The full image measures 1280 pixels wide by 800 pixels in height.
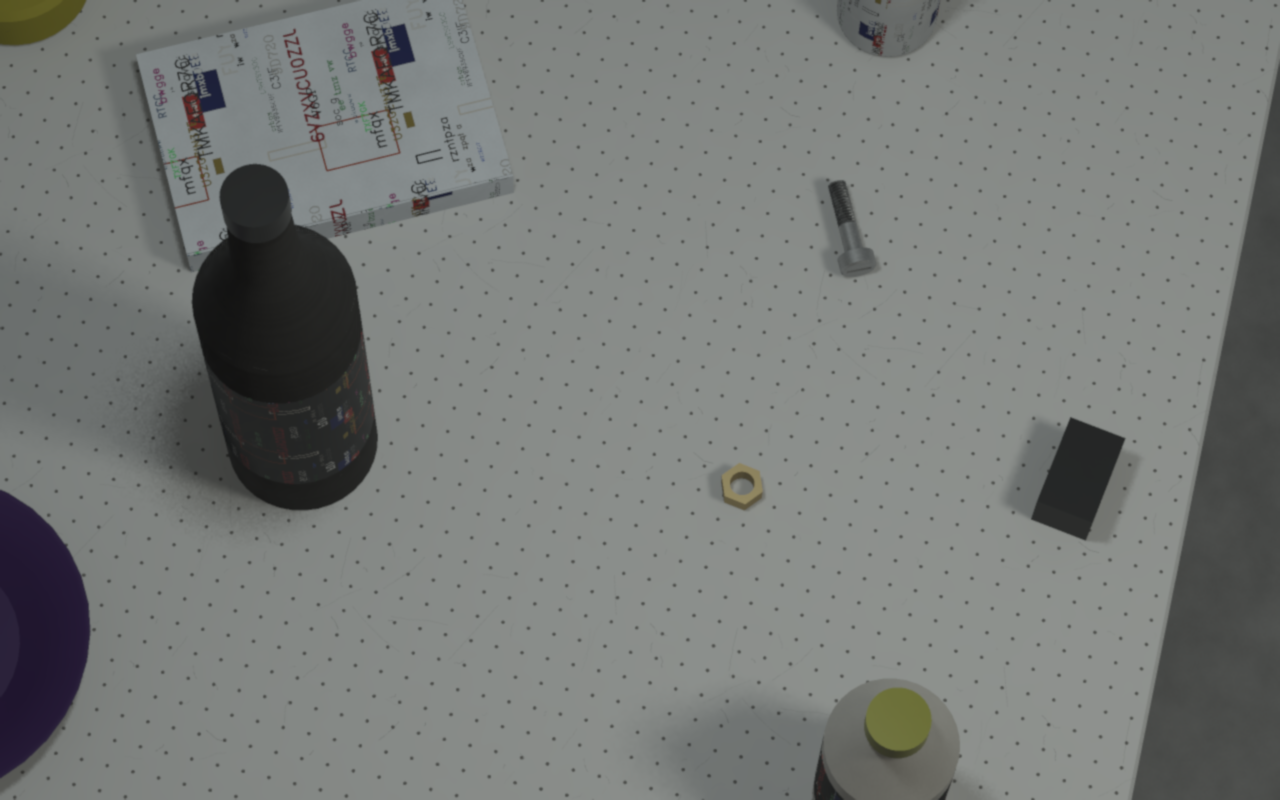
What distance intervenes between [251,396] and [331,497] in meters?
0.147

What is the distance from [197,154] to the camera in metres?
1.934

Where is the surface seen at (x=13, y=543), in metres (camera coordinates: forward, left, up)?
(1.867, 0.310, -0.071)

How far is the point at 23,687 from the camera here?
1.846m

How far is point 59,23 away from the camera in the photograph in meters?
1.971

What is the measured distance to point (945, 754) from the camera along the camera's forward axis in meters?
1.741

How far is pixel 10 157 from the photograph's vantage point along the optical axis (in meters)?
1.956

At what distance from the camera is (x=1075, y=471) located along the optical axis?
1.873 meters

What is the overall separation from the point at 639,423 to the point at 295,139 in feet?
0.758

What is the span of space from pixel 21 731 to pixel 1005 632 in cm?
48.6

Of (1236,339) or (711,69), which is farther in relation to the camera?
(1236,339)

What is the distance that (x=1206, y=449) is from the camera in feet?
9.160

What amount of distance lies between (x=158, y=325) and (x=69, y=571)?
0.145 m

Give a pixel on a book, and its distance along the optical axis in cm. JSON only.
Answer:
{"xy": [330, 117], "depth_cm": 194.3}

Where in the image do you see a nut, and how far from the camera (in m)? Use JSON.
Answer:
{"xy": [741, 474], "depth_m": 1.893}

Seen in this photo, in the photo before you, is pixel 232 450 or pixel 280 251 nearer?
pixel 280 251

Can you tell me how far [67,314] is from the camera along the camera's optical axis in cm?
192.5

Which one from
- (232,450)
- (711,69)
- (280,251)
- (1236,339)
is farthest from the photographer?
(1236,339)

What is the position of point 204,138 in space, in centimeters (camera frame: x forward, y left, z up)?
(193.8, 22.4, 13.4)
